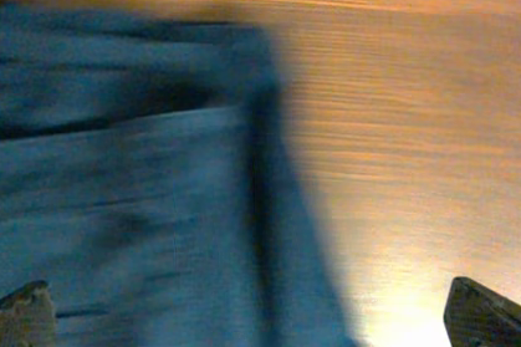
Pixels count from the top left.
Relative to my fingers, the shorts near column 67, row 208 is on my left.
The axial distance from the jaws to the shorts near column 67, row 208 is 4.6 in.
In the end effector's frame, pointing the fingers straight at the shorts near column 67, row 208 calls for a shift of 4.0 in to the left and 2.0 in down.
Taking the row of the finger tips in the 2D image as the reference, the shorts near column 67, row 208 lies above it.
